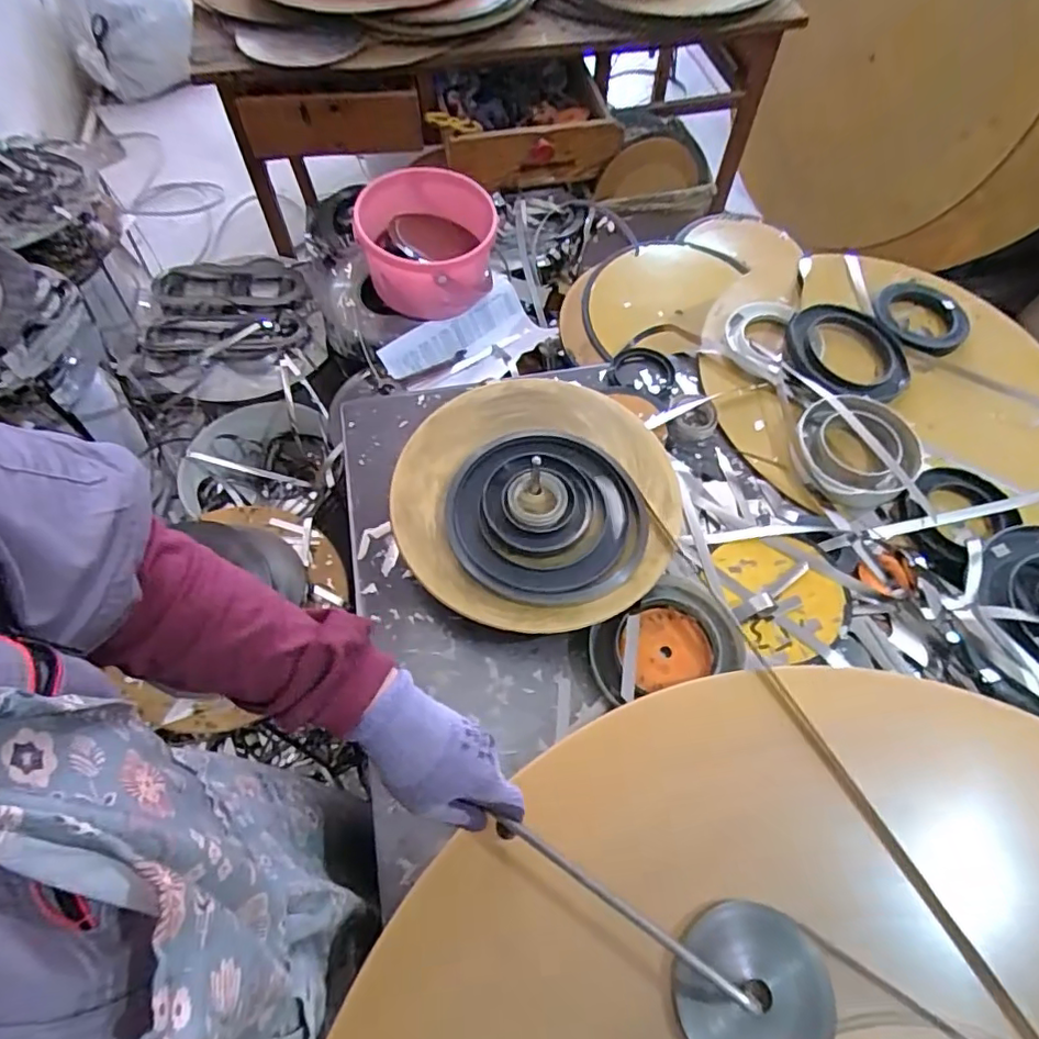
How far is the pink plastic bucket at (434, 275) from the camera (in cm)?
100.6
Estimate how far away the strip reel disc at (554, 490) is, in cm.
62.6
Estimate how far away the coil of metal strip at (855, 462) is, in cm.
69.3
